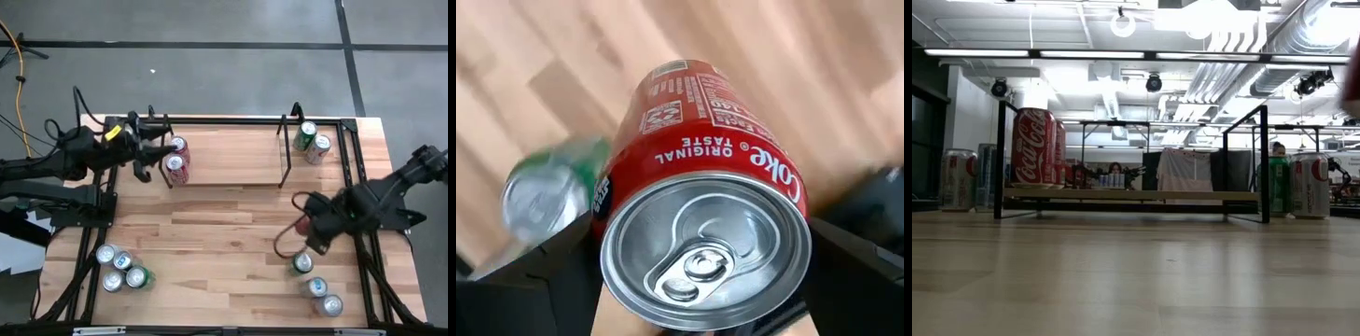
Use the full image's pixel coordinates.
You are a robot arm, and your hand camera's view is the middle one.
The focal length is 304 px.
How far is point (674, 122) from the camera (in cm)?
8.2
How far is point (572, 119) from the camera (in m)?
0.30
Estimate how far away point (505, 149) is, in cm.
30.9
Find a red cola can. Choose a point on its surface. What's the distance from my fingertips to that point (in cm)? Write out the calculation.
Where the fingertips would meet: at (704, 219), depth ≈ 10.9 cm
Red cola can: at (707, 187), depth ≈ 7.2 cm
Forward = object depth − fingertip depth = 7.2 − 10.9 = -3.7 cm
Right of the fingertips ≈ -0.3 cm
Down from the fingertips ≈ -1.4 cm
Distance = √(forward² + right² + down²) = √((-3.7)² + (-0.3)² + (-1.4)²) = 4.0 cm
